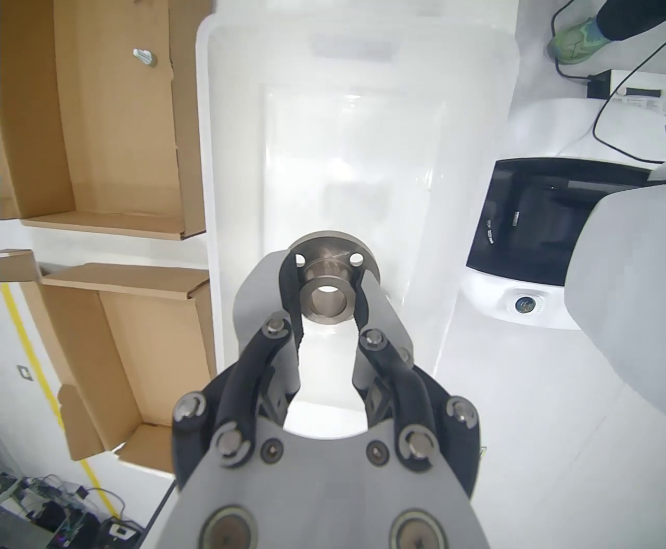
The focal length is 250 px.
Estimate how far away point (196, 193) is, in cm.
23.6
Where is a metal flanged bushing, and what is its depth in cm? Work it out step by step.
Position in the image: (331, 260)
Edge pixels: (329, 231), (345, 320)
Apparent span = sqrt((345 - 329)^2 + (320 - 231)^2) = 90 px
True span: about 4.8 cm
Distance from the camera = focal length * true span / apparent span = 250 * 4.8 / 90 = 13.3 cm
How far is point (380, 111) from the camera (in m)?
0.23
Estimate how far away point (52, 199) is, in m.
0.28
